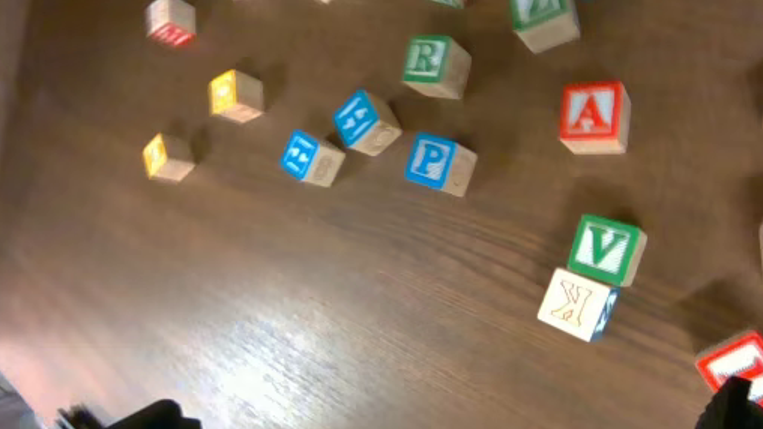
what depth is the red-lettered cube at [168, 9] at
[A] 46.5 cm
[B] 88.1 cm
[A]
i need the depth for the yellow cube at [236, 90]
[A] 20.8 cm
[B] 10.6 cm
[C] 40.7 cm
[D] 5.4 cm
[C]
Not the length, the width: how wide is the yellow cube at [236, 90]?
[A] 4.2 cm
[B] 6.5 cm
[A]
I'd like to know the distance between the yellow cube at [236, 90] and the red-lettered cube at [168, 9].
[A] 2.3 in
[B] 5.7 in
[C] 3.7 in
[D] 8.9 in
[B]
